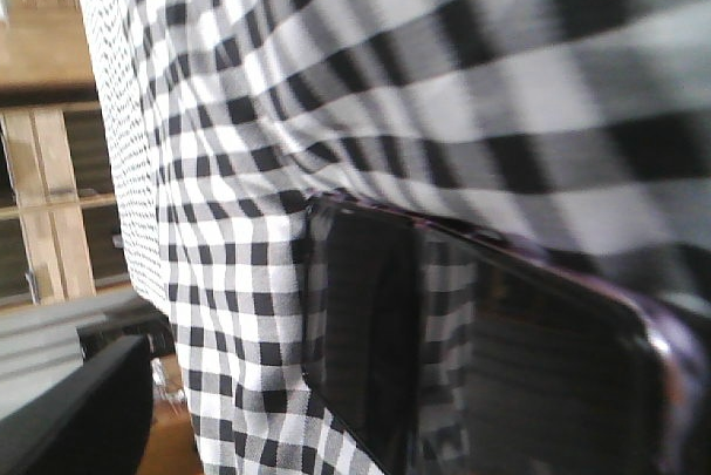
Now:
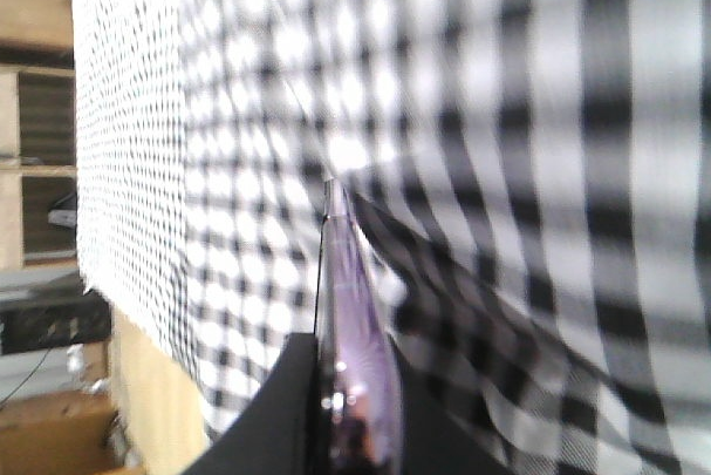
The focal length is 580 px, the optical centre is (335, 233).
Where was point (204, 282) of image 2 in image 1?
[170, 259]
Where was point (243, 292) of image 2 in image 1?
[201, 262]
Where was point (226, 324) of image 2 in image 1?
[193, 299]
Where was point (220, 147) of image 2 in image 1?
[159, 110]
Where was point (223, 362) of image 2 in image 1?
[194, 342]
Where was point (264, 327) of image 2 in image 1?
[224, 296]
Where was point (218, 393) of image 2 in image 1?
[195, 374]
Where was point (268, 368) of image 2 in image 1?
[234, 339]
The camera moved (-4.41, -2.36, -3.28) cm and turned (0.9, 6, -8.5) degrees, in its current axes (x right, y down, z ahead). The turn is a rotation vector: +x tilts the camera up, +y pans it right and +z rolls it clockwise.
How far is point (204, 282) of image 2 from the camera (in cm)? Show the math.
In image 1: (170, 259)
Lens distortion: small
Without the rotation = (170, 259) rotated by (-0.9, -6, 8.5) degrees = (99, 239)
Disparity in x = 99 - 204 = -105 px
Pixels from centre = 99 - 335 = -236 px
Depth = (focal length * move right - pixels from centre * move ahead) / disparity = (580 * (-4.41) - (-236) * (-3.28)) / (-105) = (-2557.8 - 774.08) / (-105) = -3331.88 / (-105) = 31.7 cm
